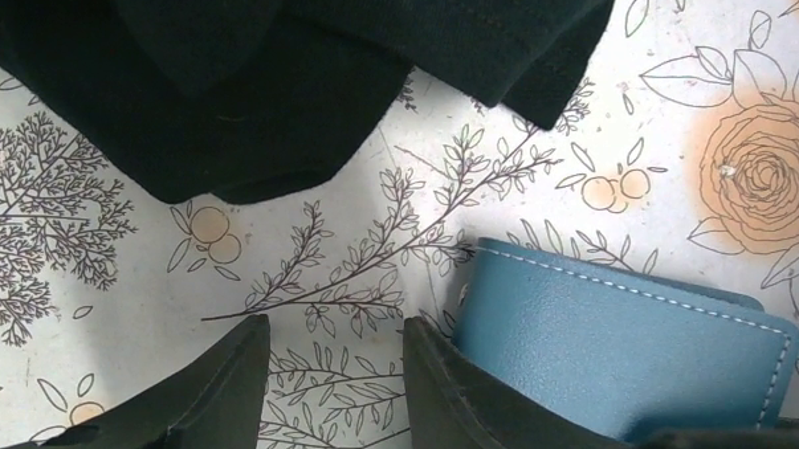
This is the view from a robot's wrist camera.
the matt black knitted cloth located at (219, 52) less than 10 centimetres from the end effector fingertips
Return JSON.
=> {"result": true}
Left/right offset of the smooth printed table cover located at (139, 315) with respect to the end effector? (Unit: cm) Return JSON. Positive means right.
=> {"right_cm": -5.3}
